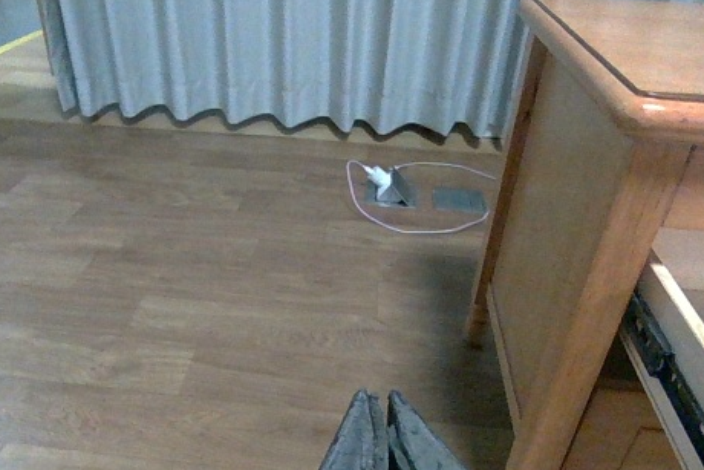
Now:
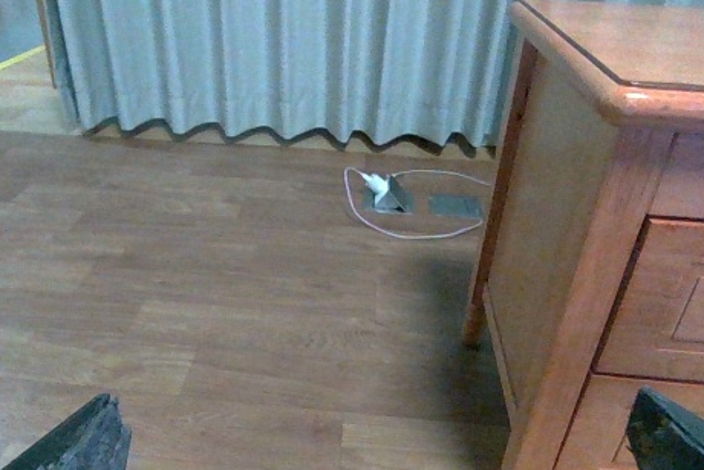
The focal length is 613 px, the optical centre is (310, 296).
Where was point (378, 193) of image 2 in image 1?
[381, 186]
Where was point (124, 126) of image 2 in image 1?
[125, 112]
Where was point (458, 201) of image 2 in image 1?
[462, 195]
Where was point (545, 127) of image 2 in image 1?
[554, 130]
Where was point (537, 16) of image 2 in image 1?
[548, 13]
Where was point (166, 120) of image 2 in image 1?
[167, 106]
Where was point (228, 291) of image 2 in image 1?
[228, 287]
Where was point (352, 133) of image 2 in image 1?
[355, 122]
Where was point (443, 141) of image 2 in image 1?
[446, 131]
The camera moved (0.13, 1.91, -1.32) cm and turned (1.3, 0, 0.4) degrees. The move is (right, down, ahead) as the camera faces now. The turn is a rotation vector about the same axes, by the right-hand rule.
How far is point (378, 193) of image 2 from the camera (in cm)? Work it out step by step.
In image 1: (381, 186)
Lens distortion: small
Corrected for the turn = (381, 186) rotated by (-1.3, 0, -0.4) degrees = (380, 200)
Parallax in y = 200 - 193 = 7 px, too small to triangulate
Depth ≈ 152.2 cm
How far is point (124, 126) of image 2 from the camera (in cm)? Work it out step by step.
In image 1: (125, 112)
Lens distortion: small
Corrected for the turn = (125, 112) rotated by (-1.3, 0, -0.4) degrees = (125, 128)
Parallax in y = 128 - 126 = 2 px, too small to triangulate
Depth ≈ 180.7 cm
